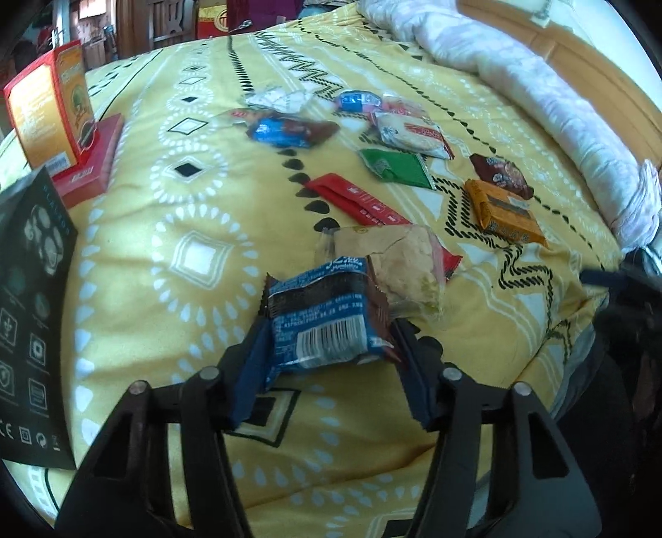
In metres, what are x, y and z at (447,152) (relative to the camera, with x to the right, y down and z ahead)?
(0.142, -0.135, 0.258)

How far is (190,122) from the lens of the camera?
0.763 ft

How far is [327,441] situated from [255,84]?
44.5 cm

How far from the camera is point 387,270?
14.5cm

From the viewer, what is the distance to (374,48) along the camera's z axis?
0.589 m

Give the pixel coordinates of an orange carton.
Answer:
[49,107]

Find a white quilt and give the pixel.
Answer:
(538, 82)

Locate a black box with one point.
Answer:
(29, 318)

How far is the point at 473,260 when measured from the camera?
17.5 centimetres

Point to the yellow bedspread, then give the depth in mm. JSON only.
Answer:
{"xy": [165, 215], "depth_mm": 158}

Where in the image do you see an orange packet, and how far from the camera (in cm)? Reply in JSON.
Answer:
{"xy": [502, 213], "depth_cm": 19.7}

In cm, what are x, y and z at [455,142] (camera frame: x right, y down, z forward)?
(18.4, -17.7, 30.1)

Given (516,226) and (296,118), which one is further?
(296,118)

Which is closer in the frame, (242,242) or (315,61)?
(242,242)

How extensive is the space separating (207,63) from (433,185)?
53.6 centimetres

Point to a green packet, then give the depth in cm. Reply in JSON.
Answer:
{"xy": [397, 167], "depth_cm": 22.3}

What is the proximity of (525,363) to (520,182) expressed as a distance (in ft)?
0.785

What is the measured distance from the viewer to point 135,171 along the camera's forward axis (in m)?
0.178

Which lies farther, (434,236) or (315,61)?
(315,61)

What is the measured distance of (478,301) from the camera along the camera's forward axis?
0.148 metres

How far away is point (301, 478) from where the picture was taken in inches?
3.36

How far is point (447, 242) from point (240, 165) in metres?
0.183

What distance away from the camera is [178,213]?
0.527 ft
